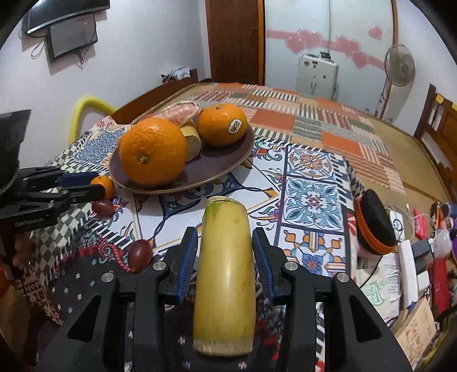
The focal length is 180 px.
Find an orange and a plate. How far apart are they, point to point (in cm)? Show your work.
Orange: pixel (221, 124), depth ≈ 18.8 cm
Plate: pixel (214, 162), depth ≈ 19.8 cm
Gap in the image plane ≈ 4.2 cm
Depth gap = 19.8 − 18.8 = 1.0 cm
Total distance = √(gap in the image plane² + depth gap²) = √(4.2² + 1.0²) = 4.3 cm
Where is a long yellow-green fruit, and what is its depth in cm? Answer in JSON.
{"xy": [224, 310], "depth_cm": 7.2}
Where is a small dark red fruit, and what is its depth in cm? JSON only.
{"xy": [140, 252], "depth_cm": 12.1}
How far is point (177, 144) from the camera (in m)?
0.146
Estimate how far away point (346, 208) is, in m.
0.155
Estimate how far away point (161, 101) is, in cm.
94.4
